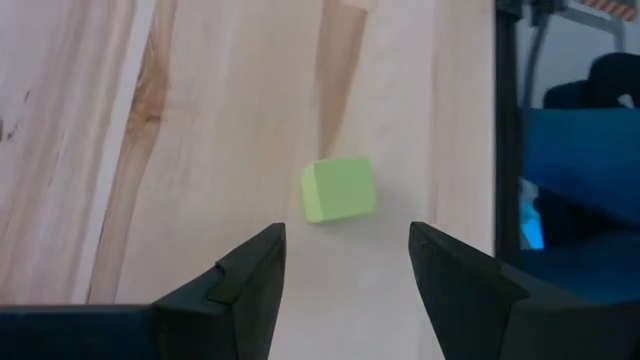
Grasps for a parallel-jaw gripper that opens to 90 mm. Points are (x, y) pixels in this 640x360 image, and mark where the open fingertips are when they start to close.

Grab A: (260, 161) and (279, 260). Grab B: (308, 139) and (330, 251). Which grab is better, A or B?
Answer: B

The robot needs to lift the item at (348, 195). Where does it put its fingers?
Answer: [[318, 147], [346, 237]]

